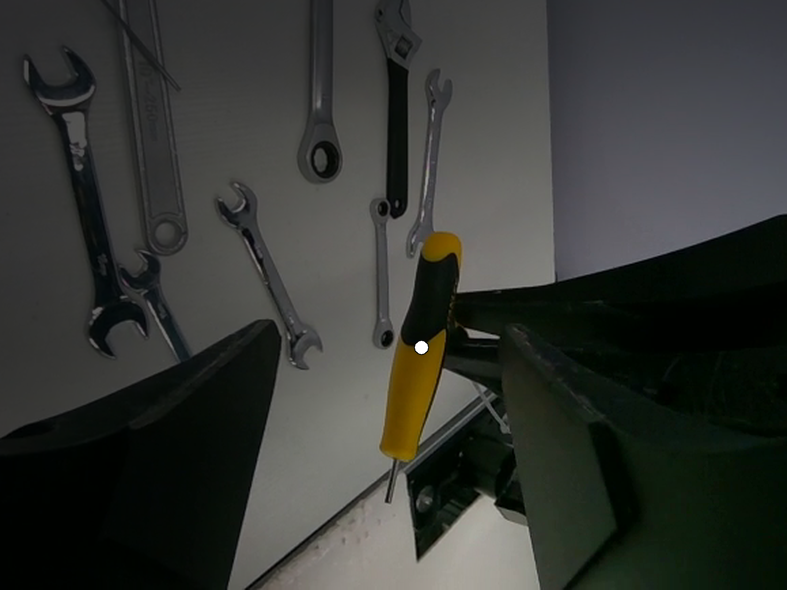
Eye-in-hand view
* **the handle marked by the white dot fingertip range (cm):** 1.7
